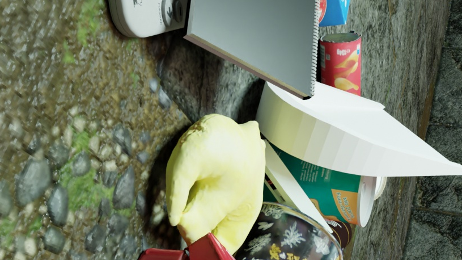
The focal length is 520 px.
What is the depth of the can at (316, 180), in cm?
70.4
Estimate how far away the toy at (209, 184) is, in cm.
53.1
